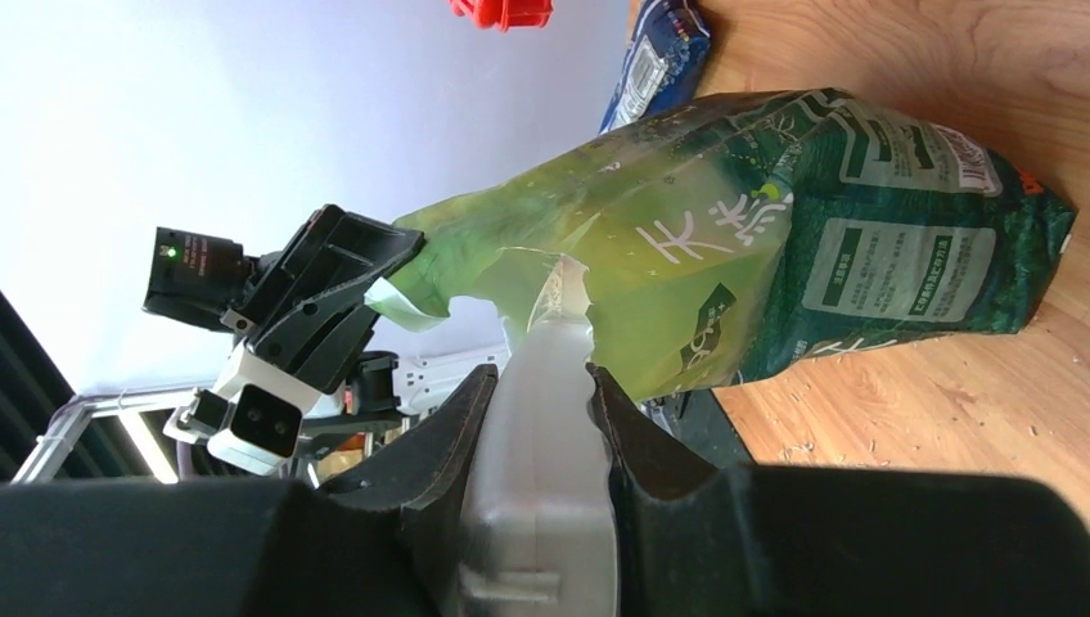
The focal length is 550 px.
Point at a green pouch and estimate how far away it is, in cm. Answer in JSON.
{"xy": [792, 225], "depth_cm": 22.1}
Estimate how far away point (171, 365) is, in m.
0.957
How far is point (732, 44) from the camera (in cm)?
47.5
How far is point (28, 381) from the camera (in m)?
2.270
